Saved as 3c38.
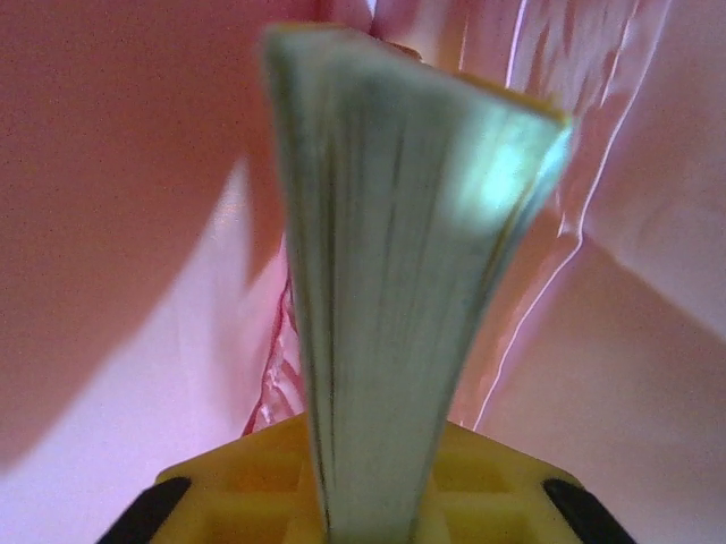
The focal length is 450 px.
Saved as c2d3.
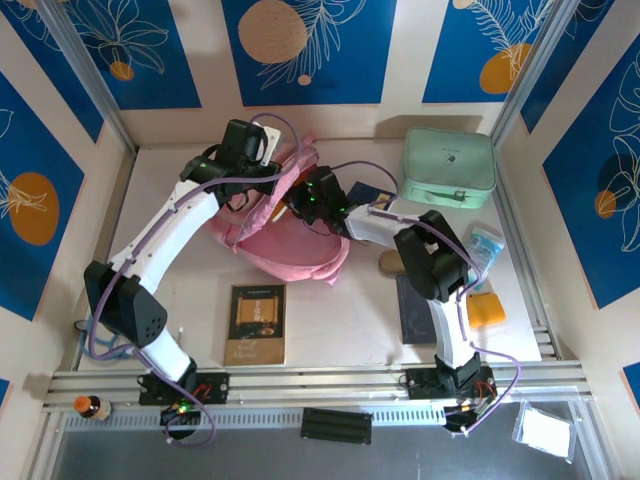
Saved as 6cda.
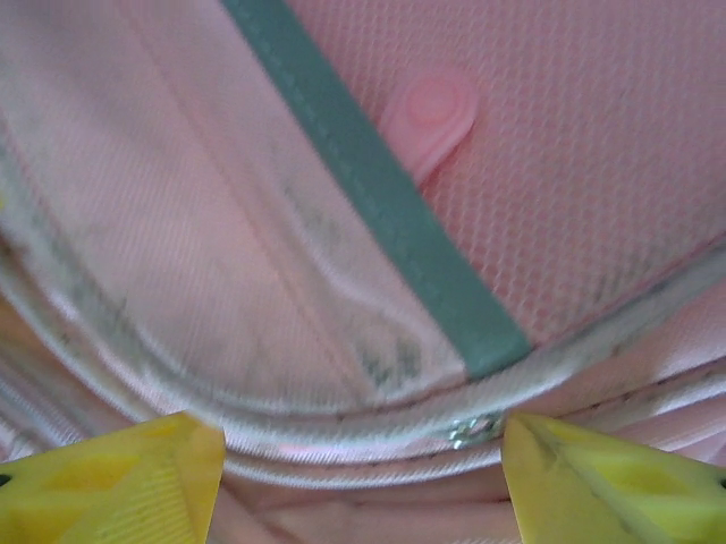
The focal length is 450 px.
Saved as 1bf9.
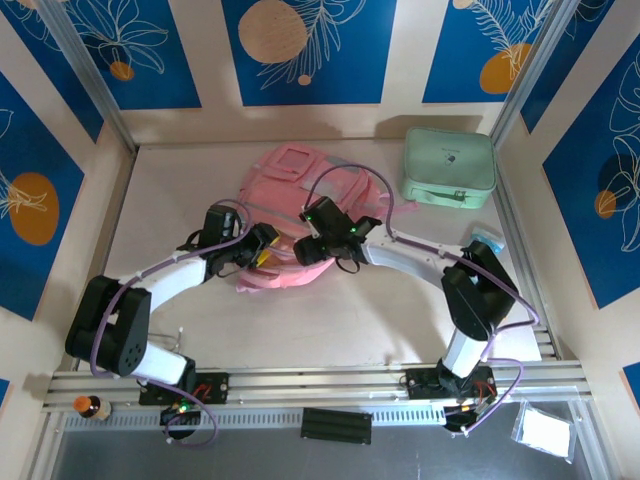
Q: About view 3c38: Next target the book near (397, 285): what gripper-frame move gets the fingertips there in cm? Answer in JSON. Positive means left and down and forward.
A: {"left_cm": 0, "down_cm": -5, "forward_cm": -2}
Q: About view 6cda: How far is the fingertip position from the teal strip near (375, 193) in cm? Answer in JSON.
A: {"estimate_cm": 5}
